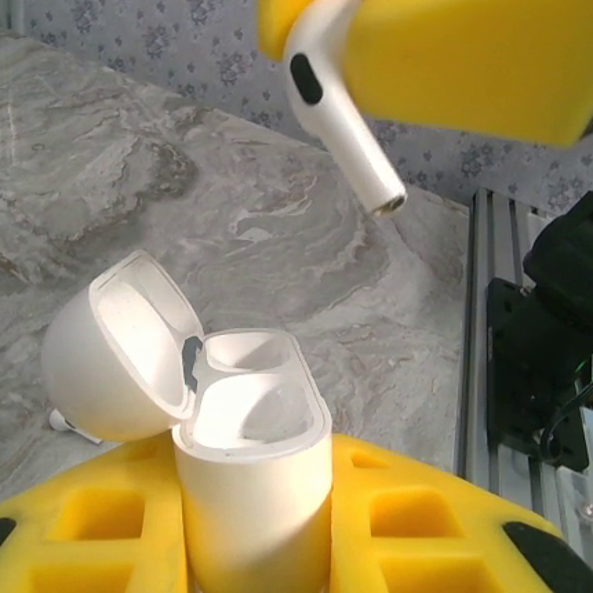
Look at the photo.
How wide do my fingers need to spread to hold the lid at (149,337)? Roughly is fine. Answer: ~0.02m.
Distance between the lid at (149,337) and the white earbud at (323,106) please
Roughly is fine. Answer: ~0.04m.
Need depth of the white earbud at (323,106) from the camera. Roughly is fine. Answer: ~0.07m.
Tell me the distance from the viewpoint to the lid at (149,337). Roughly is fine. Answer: ~0.08m.
